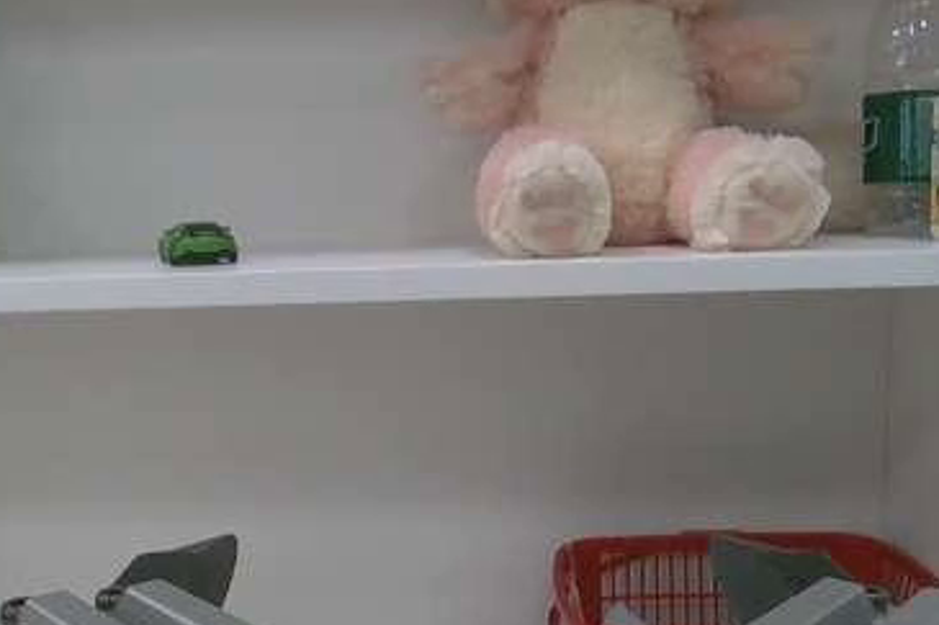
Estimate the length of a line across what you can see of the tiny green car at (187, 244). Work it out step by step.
Actual size ~ 4.3 cm
Endpoints: (160, 244), (235, 244)
Size in pixels = 235 - 160 = 75 px
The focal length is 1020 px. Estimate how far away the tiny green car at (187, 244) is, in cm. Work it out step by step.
Distance from the camera = focal length * actual size / size in pixels = 1020 * 4.3 / 75 = 58.5 cm
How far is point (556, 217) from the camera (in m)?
0.53
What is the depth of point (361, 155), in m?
0.75
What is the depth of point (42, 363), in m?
0.79
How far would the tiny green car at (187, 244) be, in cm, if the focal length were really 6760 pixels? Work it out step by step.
Distance from the camera = focal length * actual size / size in pixels = 6760 * 4.3 / 75 = 387.6 cm
